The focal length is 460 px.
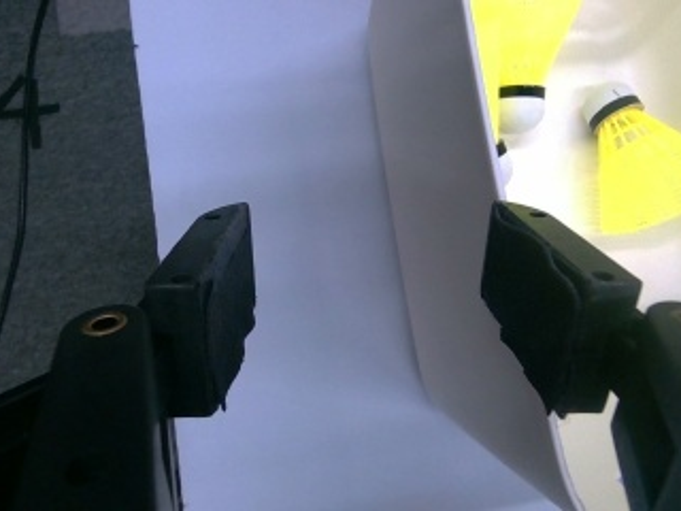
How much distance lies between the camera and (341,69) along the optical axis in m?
0.270

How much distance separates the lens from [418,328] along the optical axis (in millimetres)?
231

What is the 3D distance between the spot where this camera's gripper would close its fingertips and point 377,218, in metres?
0.155

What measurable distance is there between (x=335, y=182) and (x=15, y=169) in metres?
0.905

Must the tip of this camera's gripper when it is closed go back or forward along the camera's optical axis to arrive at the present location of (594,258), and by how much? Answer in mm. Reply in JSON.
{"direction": "back", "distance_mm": 25}

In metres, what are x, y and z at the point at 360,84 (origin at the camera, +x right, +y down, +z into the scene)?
(0.012, -0.100, 0.269)

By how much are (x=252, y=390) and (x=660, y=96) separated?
28.7cm

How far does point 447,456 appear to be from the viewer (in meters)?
0.248

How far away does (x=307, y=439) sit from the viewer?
0.798 feet

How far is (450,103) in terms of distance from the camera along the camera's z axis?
5.27 inches

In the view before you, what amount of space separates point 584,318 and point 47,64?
3.718 feet

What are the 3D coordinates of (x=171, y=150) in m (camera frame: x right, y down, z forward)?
(-0.095, -0.059, 0.257)

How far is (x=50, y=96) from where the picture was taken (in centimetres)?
91.9

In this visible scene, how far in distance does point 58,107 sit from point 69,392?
1056 millimetres

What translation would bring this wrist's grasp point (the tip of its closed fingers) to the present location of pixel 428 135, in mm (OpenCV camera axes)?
(28, -40, 62)

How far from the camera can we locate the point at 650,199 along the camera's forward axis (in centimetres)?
25.6

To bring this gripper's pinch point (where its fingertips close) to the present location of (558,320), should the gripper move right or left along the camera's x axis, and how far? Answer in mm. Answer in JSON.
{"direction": "right", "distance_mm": 35}

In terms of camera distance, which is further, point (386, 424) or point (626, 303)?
point (386, 424)

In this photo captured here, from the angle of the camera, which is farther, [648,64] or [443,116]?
[648,64]

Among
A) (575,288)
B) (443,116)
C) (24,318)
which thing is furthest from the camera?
(24,318)

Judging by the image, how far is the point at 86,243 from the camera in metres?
0.886

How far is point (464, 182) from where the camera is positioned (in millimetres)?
130

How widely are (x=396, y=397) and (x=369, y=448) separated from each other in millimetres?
30

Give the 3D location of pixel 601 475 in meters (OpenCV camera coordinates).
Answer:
(0.143, 0.121, 0.251)

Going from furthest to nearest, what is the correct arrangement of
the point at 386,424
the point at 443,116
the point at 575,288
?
the point at 386,424 → the point at 443,116 → the point at 575,288
